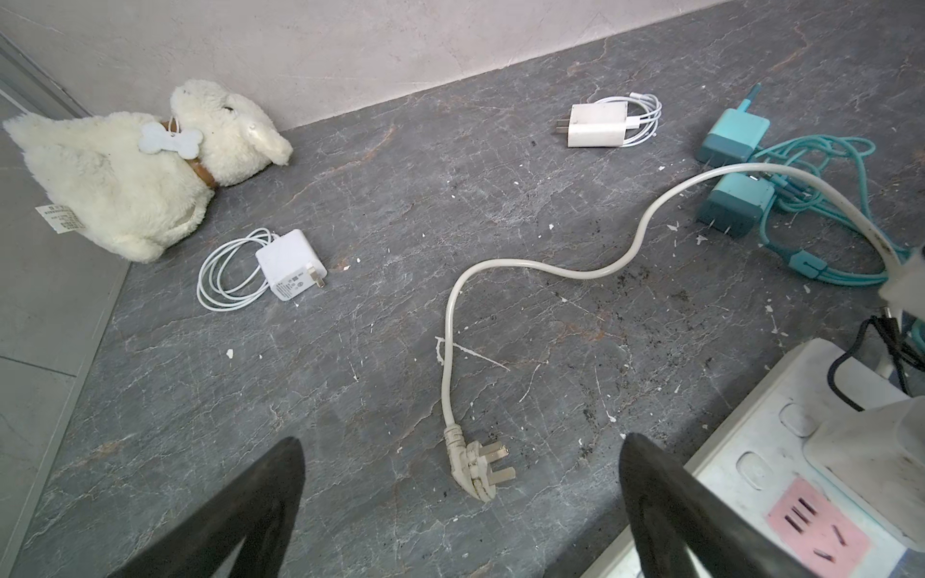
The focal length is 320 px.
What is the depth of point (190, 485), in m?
0.255
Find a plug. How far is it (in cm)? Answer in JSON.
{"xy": [473, 458], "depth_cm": 21.0}
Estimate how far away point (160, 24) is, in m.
0.392
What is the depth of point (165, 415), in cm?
28.8
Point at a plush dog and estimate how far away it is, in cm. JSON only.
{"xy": [136, 195], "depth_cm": 33.3}
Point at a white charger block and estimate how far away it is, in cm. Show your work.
Position in the image: (290, 263)
Endpoints: (278, 238), (303, 290)
Apparent size = √((303 - 278)² + (290 - 238)²) = 58 px
Physical size ≈ 5.7 cm
Distance = focal length · physical size / apparent size = 320 · 5.7 / 58 = 31.4 cm
